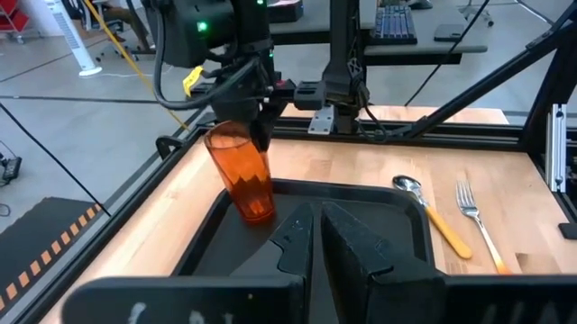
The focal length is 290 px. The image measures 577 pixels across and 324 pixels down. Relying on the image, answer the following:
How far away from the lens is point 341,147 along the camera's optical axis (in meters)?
0.645

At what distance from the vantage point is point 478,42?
2.845 ft

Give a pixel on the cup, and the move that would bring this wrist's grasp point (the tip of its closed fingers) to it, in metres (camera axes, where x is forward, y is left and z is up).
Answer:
(245, 175), offset (0.319, 0.076, 0.003)

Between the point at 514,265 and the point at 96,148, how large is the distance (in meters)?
2.836

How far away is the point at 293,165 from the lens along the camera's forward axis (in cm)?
61.0

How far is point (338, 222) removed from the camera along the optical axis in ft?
0.274

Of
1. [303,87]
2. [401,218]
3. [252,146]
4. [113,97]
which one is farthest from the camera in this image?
[113,97]

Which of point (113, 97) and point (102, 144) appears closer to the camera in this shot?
point (102, 144)

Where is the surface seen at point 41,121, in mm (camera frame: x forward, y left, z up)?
(3002, 2600, 459)

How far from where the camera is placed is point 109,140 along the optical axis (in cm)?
252.8

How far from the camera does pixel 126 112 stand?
2.959m

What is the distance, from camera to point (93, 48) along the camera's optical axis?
4.688 metres

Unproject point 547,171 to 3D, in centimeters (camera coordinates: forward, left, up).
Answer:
(50.3, -44.8, -1.1)

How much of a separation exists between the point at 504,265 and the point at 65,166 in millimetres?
2822

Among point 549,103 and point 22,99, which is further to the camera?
point 22,99

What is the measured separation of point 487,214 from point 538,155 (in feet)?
0.683

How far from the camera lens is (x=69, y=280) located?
436mm

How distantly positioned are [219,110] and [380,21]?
0.995 m
